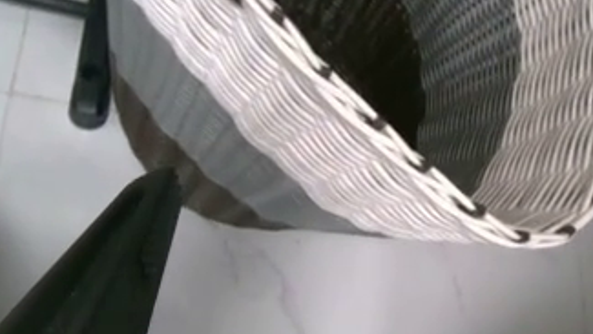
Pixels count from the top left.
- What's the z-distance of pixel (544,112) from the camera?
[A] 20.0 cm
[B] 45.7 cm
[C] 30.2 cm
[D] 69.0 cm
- B
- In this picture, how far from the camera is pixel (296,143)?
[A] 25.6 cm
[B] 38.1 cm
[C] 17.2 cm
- B
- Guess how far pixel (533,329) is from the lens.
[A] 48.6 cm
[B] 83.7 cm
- B
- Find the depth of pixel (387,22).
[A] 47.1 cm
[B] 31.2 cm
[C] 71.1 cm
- C
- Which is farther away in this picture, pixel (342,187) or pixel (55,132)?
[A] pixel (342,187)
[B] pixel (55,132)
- B
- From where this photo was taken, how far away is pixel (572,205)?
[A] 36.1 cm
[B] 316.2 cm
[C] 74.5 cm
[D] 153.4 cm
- A
